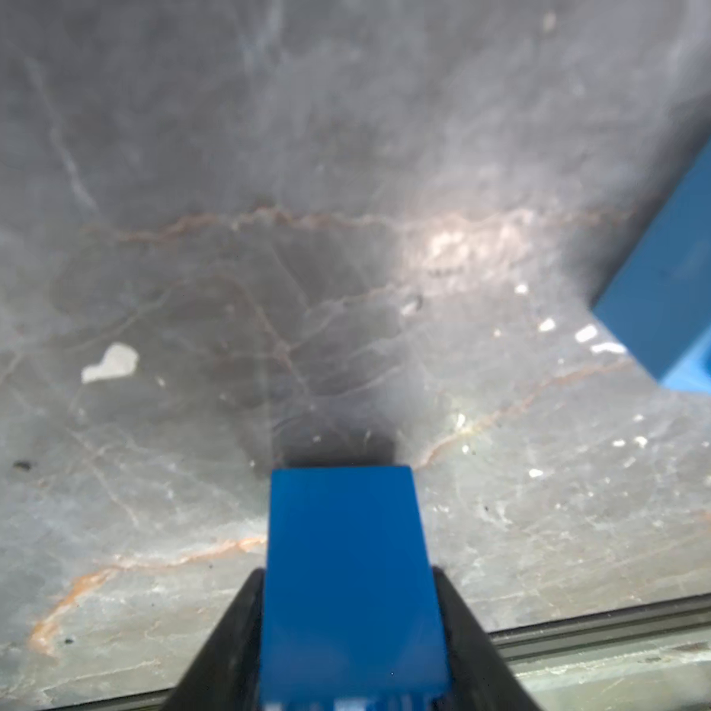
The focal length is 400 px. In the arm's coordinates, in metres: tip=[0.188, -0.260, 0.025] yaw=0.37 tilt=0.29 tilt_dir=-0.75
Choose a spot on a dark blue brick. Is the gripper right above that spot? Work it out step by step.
Dark blue brick: pixel (342, 523)
Going straight down, the gripper lands at: (335, 512)
Offset right in the picture ≈ 0.000 m
Offset up in the picture ≈ 0.023 m (as if seen from straight overhead; perspective puts the point's pixel below the landing spot)
Picture right, in the arm's axes = (cos(yaw), sin(yaw)) = (cos(0.37), sin(0.37)) = (0.932, 0.362)
Picture up, in the arm's axes = (-sin(yaw), cos(yaw)) = (-0.362, 0.932)
Move = offset right * picture right + offset up * picture up = 0.000 * (0.932, 0.362) + 0.023 * (-0.362, 0.932) = (-0.008, 0.021) m
New position = tip + move = (0.188, -0.260) + (-0.008, 0.021) = (0.180, -0.239) m
Distance to move = sqrt((-0.008)^2 + 0.021^2) = 0.022 m
Lined up (within 0.02 m)? 0.022 >= 0.02, so no
